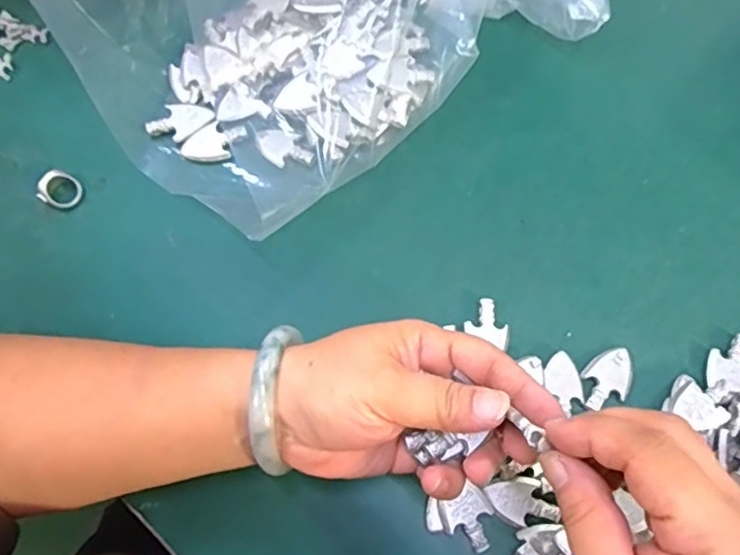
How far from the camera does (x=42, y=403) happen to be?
26.3 cm

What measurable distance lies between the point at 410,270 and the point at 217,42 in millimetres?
189

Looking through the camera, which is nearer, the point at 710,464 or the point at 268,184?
the point at 710,464

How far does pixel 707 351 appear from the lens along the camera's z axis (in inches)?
12.62

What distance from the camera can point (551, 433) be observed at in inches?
8.72

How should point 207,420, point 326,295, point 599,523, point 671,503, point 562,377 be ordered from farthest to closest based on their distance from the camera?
1. point 326,295
2. point 562,377
3. point 207,420
4. point 599,523
5. point 671,503

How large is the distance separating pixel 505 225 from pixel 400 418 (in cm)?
15.9

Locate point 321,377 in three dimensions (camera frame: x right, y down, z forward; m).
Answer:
(-0.020, 0.042, 0.247)

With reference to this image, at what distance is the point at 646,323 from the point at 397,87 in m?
0.201

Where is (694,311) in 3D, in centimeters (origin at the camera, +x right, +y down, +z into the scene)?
(18.2, 2.0, 33.2)

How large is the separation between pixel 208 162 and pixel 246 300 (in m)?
0.092

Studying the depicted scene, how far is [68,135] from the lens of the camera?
38.6 cm

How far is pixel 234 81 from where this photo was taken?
1.270ft

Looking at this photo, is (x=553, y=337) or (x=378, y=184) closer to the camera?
(x=553, y=337)

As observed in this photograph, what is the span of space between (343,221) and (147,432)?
0.162 meters

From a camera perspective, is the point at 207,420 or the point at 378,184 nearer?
the point at 207,420

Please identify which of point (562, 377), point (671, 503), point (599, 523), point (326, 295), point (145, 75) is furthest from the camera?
point (145, 75)

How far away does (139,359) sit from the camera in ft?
0.905

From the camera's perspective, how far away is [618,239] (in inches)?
13.75

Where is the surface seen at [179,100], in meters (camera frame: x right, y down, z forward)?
(-0.118, -0.109, 0.390)

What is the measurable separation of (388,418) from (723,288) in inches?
8.65

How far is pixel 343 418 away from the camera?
24.1 centimetres

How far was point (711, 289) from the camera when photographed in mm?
336
